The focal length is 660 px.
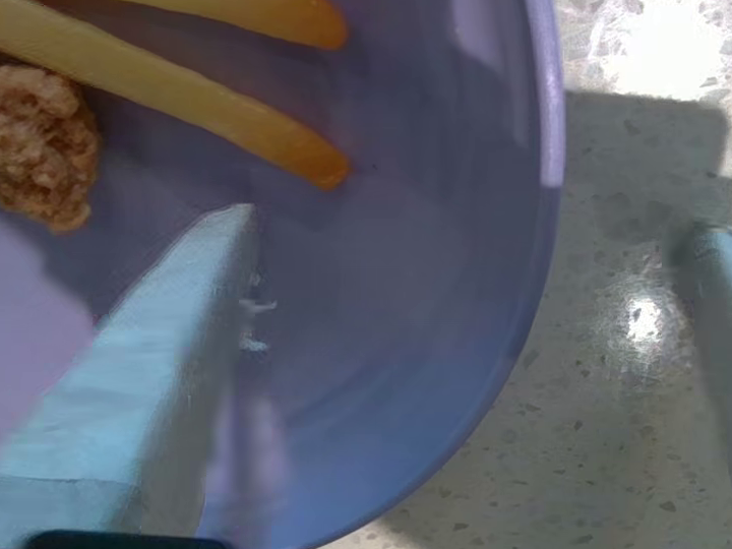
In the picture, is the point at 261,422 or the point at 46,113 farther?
the point at 261,422

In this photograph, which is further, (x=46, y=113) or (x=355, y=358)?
(x=355, y=358)

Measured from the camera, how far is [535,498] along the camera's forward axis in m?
0.159

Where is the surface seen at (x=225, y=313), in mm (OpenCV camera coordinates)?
(-22, 6, 104)

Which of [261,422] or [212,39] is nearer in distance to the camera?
[212,39]

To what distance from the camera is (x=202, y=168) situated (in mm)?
124

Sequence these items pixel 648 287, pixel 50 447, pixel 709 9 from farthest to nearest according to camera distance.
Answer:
pixel 648 287, pixel 709 9, pixel 50 447

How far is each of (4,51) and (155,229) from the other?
0.129 feet

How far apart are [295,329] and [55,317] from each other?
0.177ft

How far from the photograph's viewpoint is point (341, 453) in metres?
0.138

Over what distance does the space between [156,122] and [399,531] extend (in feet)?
0.382

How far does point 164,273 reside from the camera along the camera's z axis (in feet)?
0.340

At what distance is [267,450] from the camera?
0.148 metres

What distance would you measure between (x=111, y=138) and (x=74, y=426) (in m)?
0.064

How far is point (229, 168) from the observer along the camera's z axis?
0.123 m

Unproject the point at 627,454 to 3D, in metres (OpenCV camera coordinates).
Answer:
(0.061, 0.042, 0.149)

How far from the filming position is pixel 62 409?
7.9 cm

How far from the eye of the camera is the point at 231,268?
0.110 metres

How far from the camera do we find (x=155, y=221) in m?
0.130

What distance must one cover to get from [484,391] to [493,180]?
0.118 ft

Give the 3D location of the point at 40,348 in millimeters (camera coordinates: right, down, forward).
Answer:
(-73, 17, 151)

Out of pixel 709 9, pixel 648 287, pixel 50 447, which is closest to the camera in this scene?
pixel 50 447

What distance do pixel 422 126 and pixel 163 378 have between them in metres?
0.059
